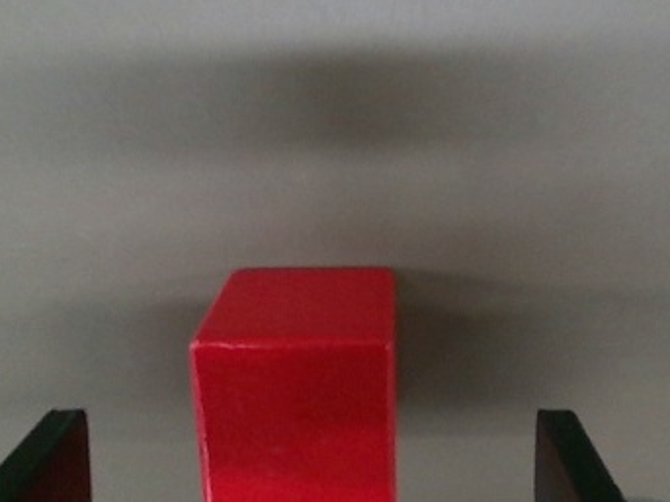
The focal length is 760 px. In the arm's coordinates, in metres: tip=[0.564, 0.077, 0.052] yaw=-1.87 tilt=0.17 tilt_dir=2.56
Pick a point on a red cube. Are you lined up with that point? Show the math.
Red cube: pixel (293, 391)
Spot straight below the gripper: (318, 399)
Offset right in the picture ≈ -0.006 m
Offset up in the picture ≈ 0.001 m
Picture right, in the arm's axes = (cos(yaw), sin(yaw)) = (cos(-1.87), sin(-1.87)) = (-0.295, -0.956)
Picture up, in the arm's axes = (-sin(yaw), cos(yaw)) = (0.956, -0.295)
Move = offset right × picture right + offset up × picture up = -0.006 × (-0.295, -0.956) + 0.001 × (0.956, -0.295) = (0.003, 0.005) m
Target = tip + move = (0.564, 0.077) + (0.003, 0.005) = (0.567, 0.082) m
Length of the move = √(0.003² + 0.005²) = 0.006 m
Lined up (within 0.02 m)? 0.006 < 0.02, so yes
